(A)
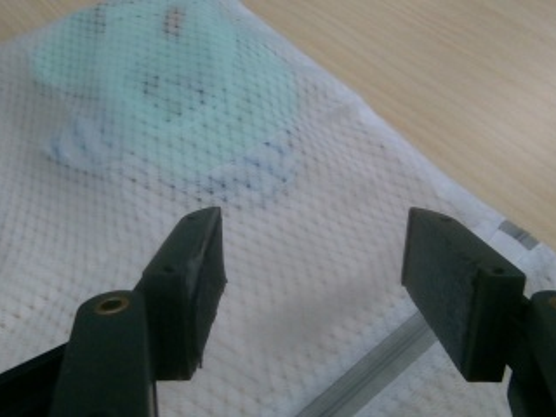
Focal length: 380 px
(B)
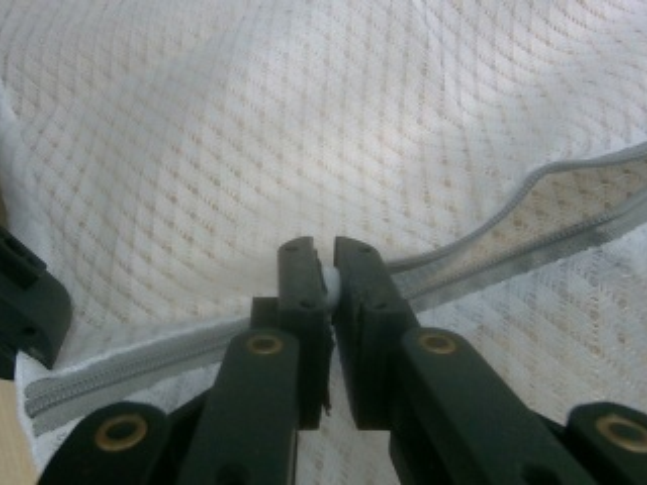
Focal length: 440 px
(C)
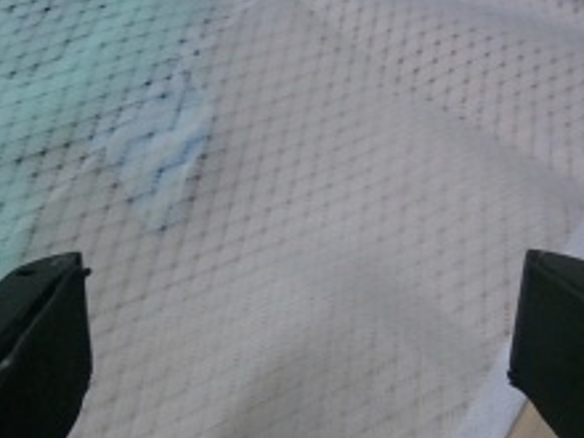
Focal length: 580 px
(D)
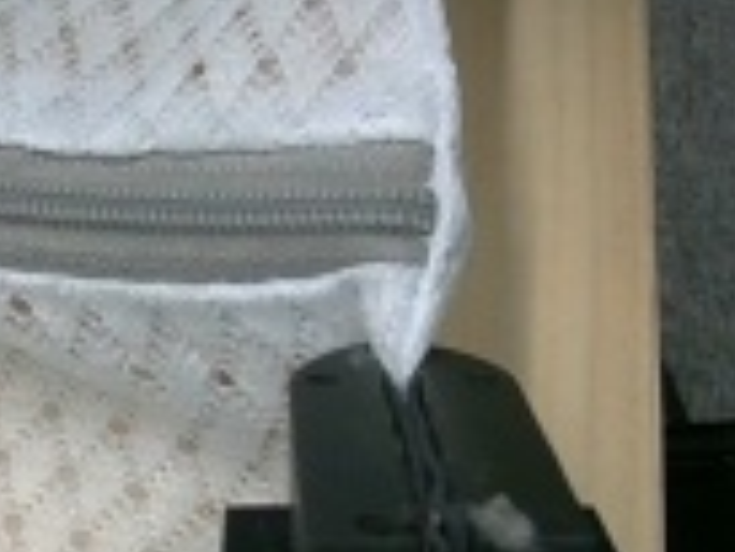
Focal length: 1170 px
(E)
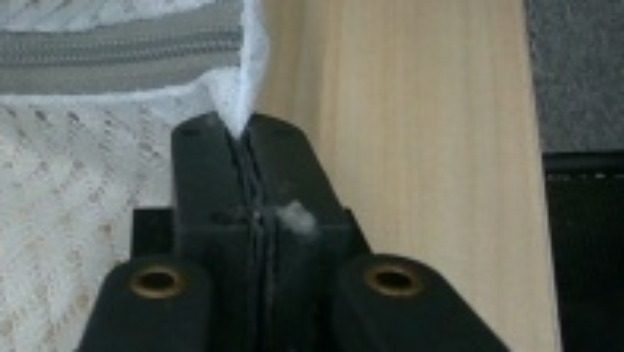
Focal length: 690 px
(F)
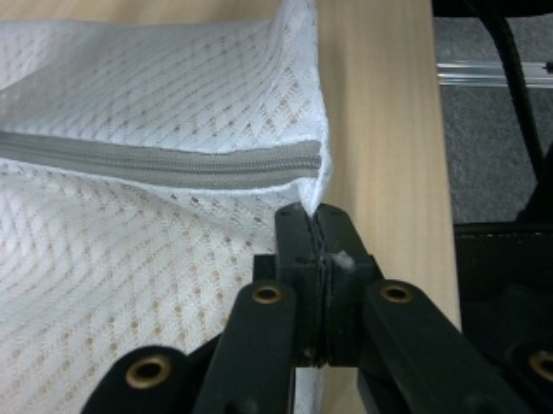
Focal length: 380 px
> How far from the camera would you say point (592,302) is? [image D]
13.6 cm
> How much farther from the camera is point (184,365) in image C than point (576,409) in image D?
2.8 cm
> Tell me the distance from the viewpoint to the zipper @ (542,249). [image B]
13.0 cm
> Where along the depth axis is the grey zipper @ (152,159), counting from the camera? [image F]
13.2 cm
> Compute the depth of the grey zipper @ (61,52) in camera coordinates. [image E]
12.9 cm
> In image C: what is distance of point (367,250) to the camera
18.0 cm
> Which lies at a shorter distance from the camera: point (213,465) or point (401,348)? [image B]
point (213,465)
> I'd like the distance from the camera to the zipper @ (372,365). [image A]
15.9 cm
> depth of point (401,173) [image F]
13.8 cm
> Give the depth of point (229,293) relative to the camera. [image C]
16.9 cm
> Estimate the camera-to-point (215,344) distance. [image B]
10.1 cm
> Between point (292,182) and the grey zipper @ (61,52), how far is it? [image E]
7.0 cm
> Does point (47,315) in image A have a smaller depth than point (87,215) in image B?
no
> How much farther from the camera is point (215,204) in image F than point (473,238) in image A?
2.9 cm
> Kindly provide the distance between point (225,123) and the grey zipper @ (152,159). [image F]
3.0 cm
